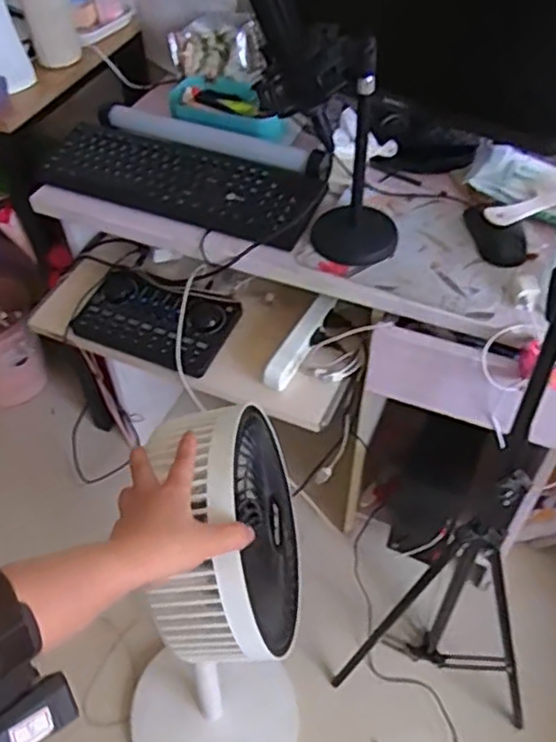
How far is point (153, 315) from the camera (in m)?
0.969
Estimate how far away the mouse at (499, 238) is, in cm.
87.0
